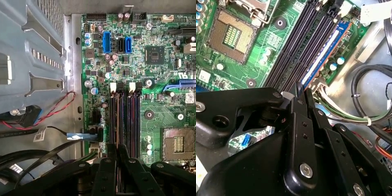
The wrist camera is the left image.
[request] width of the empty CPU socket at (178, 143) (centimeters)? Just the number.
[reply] 4.1
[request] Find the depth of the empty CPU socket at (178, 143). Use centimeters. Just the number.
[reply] 20.3
